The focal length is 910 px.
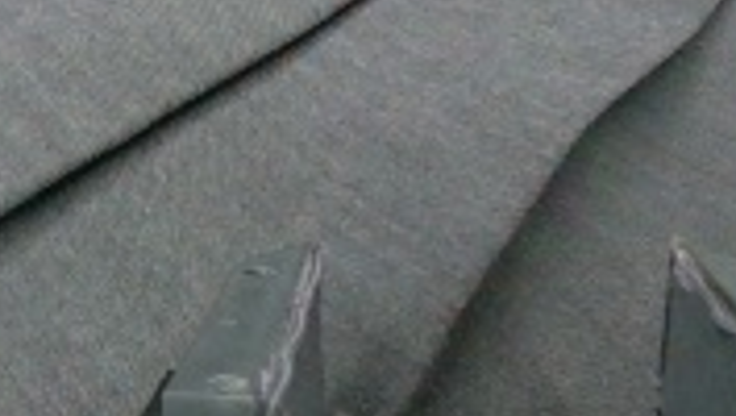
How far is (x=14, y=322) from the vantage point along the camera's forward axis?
0.446 feet

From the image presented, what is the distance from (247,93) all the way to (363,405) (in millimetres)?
78

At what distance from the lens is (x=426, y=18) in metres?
0.184

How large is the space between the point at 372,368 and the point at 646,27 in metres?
0.099

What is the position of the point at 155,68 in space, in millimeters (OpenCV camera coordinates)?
(-40, -26, 175)

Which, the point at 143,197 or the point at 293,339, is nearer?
the point at 293,339

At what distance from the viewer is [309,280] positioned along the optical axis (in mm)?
93

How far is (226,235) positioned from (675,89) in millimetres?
89

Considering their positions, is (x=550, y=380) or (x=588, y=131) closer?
(x=550, y=380)

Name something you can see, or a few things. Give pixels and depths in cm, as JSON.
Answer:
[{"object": "pleats", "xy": [471, 114], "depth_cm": 16.5}]

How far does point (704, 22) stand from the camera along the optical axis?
17.9 centimetres

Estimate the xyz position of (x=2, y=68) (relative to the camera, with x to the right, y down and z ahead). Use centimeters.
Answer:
(-6.9, -2.6, 17.6)

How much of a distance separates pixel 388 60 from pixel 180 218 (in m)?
0.052

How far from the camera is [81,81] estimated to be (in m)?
0.173

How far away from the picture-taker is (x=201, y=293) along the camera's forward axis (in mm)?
139

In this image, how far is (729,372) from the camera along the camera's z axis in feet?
0.264

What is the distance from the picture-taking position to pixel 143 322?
13.5 centimetres
